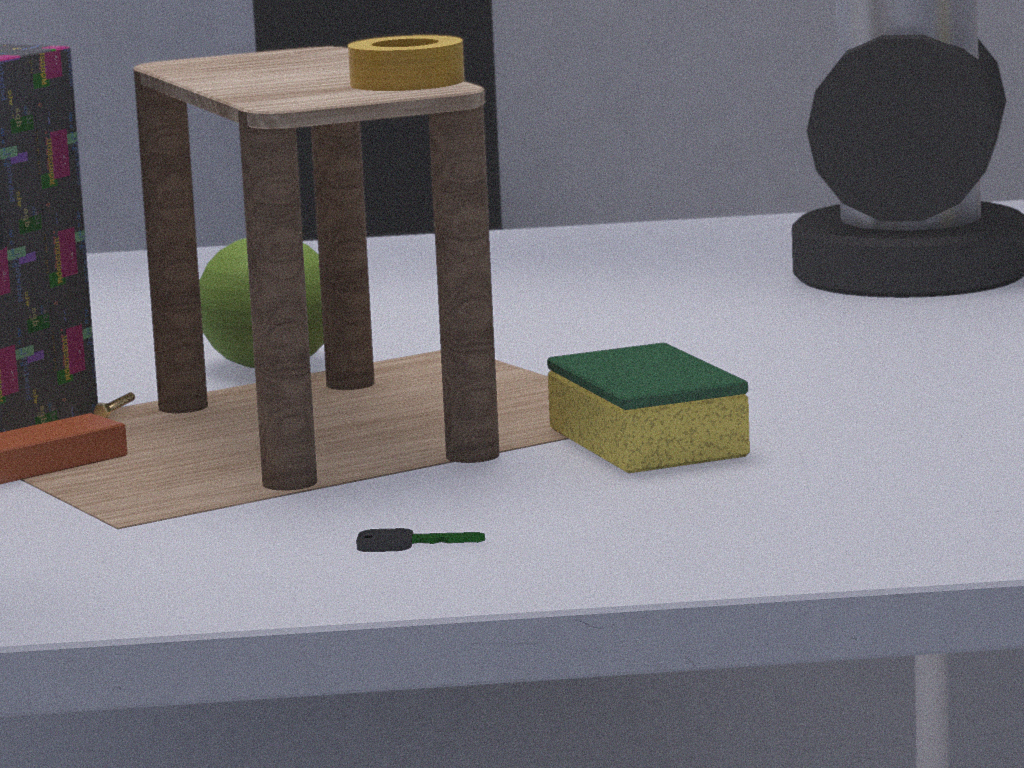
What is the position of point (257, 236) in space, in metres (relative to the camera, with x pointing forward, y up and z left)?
(1.379, 0.067, 0.116)

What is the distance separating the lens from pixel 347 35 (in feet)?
14.712

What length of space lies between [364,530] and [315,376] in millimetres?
316

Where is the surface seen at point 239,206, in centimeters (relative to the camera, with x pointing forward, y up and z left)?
(512.7, 30.1, 46.2)

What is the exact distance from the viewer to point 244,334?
5.310 ft

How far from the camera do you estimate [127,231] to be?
4.897m

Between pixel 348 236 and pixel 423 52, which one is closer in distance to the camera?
pixel 423 52

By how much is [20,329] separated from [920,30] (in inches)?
22.36

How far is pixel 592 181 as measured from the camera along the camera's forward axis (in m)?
5.583

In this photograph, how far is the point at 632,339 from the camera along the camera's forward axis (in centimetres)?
168.8

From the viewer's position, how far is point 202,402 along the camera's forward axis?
156.6 centimetres

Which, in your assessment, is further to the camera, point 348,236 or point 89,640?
point 348,236

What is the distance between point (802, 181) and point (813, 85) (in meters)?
0.173

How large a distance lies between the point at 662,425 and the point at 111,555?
0.872 feet

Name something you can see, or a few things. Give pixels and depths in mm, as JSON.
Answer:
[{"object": "sponge", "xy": [649, 407], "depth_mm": 1403}, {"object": "bolt", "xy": [113, 405], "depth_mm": 1564}]

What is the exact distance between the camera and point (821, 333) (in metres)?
1.681

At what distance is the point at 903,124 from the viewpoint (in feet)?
5.736

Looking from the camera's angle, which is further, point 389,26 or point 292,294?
point 389,26
